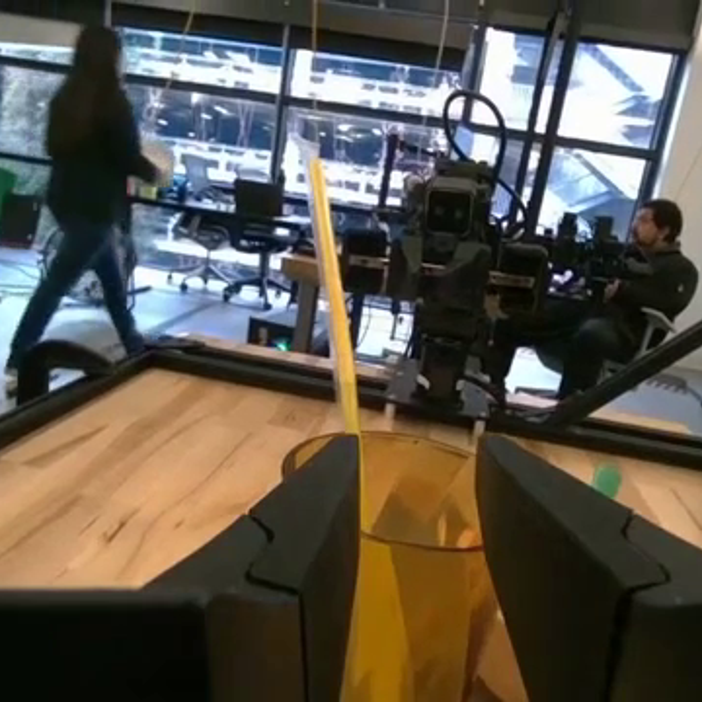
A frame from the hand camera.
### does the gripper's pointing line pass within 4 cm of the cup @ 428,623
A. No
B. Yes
A. No

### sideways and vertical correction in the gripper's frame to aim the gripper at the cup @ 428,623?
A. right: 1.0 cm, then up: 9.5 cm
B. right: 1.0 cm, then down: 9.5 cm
B. right: 1.0 cm, then down: 9.5 cm

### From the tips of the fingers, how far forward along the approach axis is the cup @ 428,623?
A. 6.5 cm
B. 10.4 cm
A. 6.5 cm

